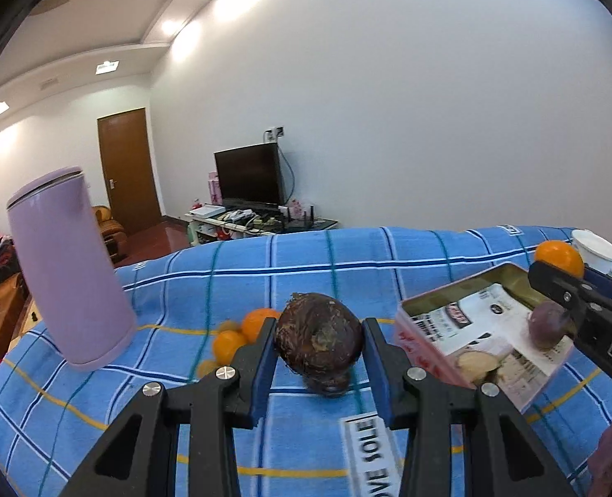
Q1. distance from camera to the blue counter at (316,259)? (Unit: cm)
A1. 31.9

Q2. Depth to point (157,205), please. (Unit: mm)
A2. 3857

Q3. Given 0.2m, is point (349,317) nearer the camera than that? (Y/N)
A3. Y

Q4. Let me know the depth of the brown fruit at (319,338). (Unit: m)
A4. 0.097

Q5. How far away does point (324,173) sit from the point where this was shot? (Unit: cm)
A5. 156.3

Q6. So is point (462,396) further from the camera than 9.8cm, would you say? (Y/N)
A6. N

